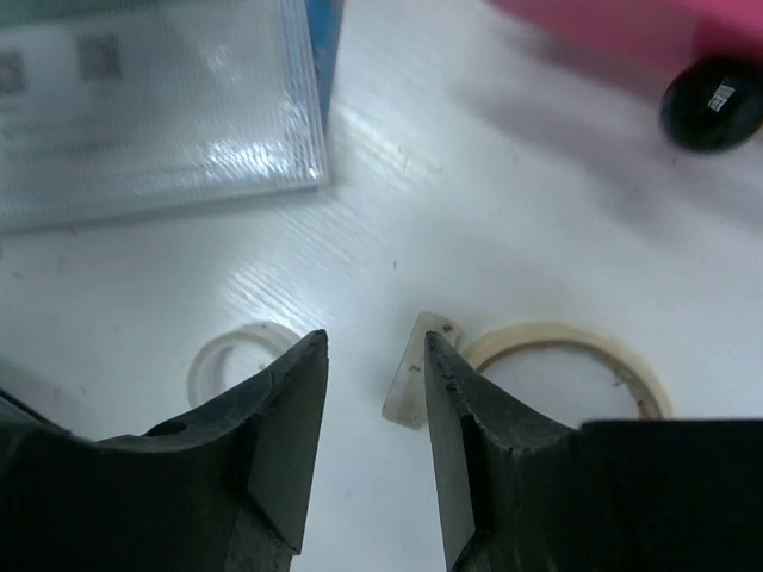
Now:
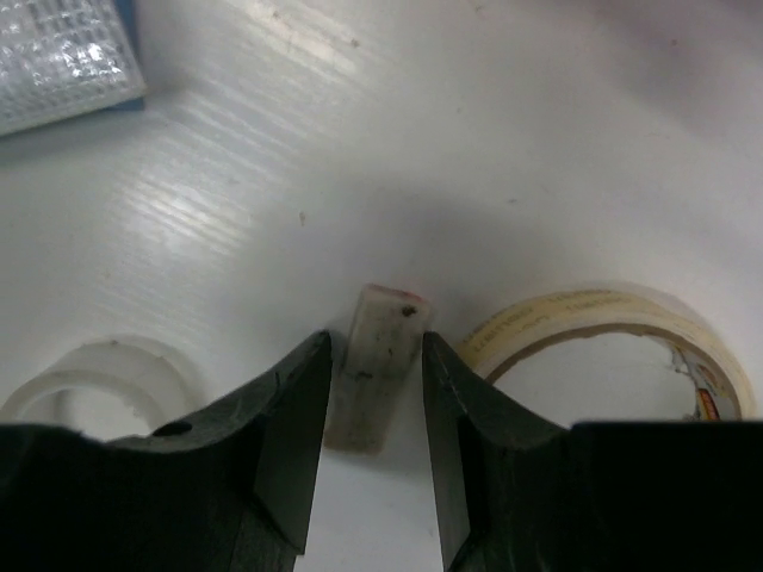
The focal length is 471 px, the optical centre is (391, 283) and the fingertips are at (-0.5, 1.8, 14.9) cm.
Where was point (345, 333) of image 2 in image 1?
[406, 339]
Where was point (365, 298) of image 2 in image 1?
[420, 319]
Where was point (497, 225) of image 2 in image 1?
[512, 282]
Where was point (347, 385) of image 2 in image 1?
[403, 374]
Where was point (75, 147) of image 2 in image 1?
[274, 207]
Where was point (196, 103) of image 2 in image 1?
[345, 191]
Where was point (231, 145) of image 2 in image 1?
[360, 217]
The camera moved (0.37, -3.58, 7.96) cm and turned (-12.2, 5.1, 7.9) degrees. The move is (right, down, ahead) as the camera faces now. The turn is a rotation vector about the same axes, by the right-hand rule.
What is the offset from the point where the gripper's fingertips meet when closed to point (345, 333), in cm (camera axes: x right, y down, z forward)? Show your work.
In image 1: (406, 339)
Lens distortion: small
Corrected for the turn = (406, 339) rotated by (12.2, -5.1, -7.9) degrees = (365, 239)
Parallax in y = 239 - 333 = -94 px
Pixels from centre = 239 - 283 = -44 px
Depth = (focal length * move down - pixels from centre * move ahead) / parallax = (471 * (-3.58) - (-44) * 7.96) / (-94) = (-1686.18 - (-350.24)) / (-94) = -1335.94 / (-94) = 14.2 cm
Right of the camera = (x - centre x) * depth / focal length = (345 - 391) * 14.2 / 471 = -1.4 cm
Down from the camera = (y - centre y) * depth / focal length = (333 - 283) * 14.2 / 471 = 1.5 cm
From the fingertips = (right, down, depth) - fingertips = (-1.4, 1.5, 14.2) - (-0.5, 1.8, 14.9) = (-0.9, -0.3, -0.7) cm
Would closing now pinch that exact spot? yes
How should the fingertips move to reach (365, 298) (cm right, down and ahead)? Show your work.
In image 1: (420, 319)
Lens distortion: small
Corrected for the turn = (420, 319) rotated by (12.2, -5.1, -7.9) degrees = (376, 217)
Parallax in y = 217 - 298 = -81 px
Pixels from centre = 217 - 283 = -66 px
Depth = (focal length * move down - pixels from centre * move ahead) / parallax = (471 * (-3.58) - (-66) * 7.96) / (-81) = (-1686.18 - (-525.36)) / (-81) = -1160.82 / (-81) = 14.3 cm
Right of the camera = (x - centre x) * depth / focal length = (365 - 391) * 14.3 / 471 = -0.8 cm
Down from the camera = (y - centre y) * depth / focal length = (298 - 283) * 14.3 / 471 = 0.5 cm
From the fingertips = (right, down, depth) - fingertips = (-0.8, 0.5, 14.3) - (-0.5, 1.8, 14.9) = (-0.3, -1.3, -0.6) cm
Would closing now pinch that exact spot? maybe
